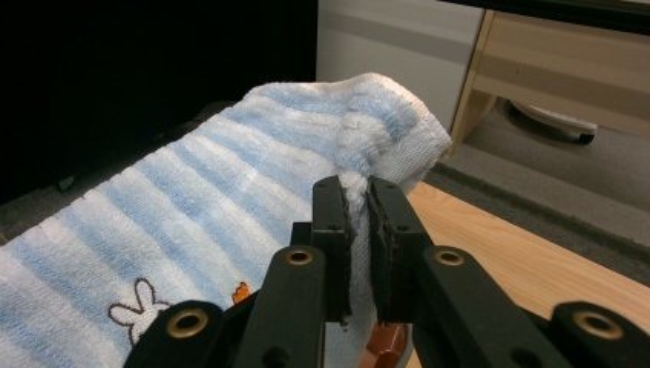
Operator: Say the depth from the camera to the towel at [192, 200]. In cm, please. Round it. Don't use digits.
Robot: Fifteen centimetres.
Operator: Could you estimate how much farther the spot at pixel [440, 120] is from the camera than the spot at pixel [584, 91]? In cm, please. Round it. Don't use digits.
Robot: Thirty-three centimetres.
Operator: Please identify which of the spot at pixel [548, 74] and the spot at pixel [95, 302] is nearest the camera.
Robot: The spot at pixel [95, 302].
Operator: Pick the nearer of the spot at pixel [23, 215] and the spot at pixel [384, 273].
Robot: The spot at pixel [384, 273].
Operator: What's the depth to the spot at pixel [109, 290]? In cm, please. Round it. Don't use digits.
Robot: Twelve centimetres.
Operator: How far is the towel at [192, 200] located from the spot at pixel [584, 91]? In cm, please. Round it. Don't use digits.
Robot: One hundred thirty centimetres.
